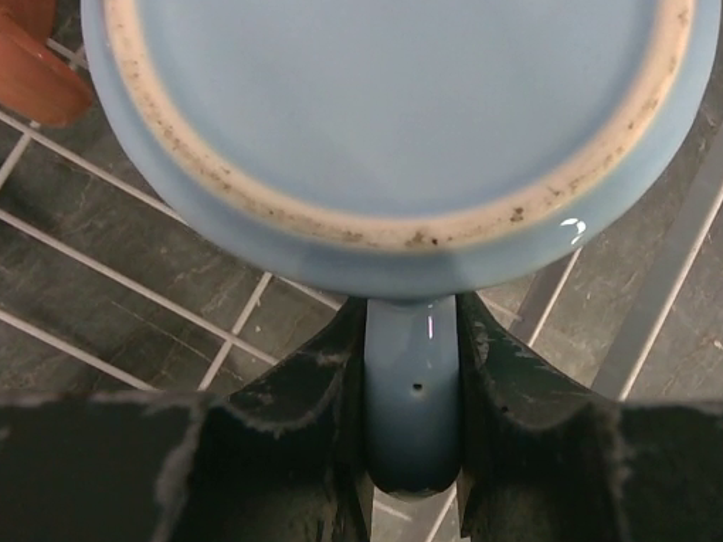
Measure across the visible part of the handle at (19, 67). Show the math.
Physical size ≈ 1.7 cm
Opposite edges: (0, 103), (35, 38)
Size in pixels = √((35 - 0)² + (103 - 38)²) = 74 px
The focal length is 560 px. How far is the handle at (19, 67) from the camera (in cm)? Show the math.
Depth = focal length · physical size / size in pixels = 560 · 1.7 / 74 = 12.9 cm
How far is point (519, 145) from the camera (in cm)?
8.2
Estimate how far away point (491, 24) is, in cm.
8.7
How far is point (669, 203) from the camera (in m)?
0.261
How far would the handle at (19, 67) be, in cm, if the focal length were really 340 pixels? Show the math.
Depth = focal length · physical size / size in pixels = 340 · 1.7 / 74 = 7.8 cm
